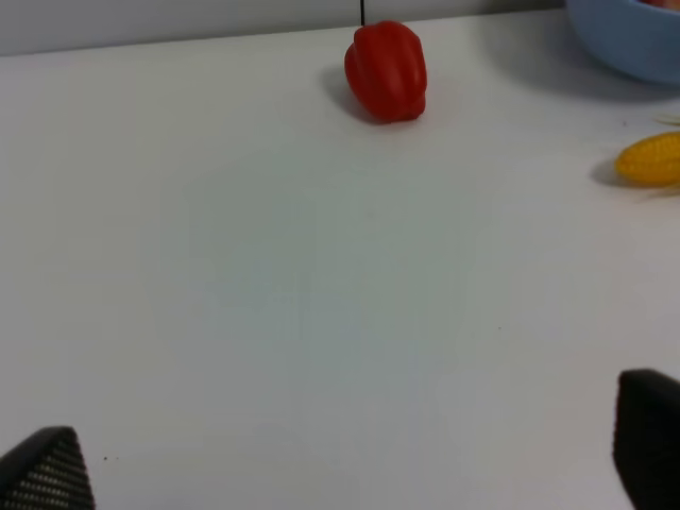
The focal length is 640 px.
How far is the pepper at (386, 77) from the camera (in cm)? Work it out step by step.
True span: about 8.3 cm
Endpoints: (379, 24), (393, 122)
Apparent span = sqrt((393 - 379)^2 + (122 - 24)^2) = 99 px
Distance = focal length * true span / apparent span = 640 * 8.3 / 99 = 53.7 cm
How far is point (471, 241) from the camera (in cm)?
46.5
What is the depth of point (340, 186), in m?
0.512
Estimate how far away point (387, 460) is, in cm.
35.9
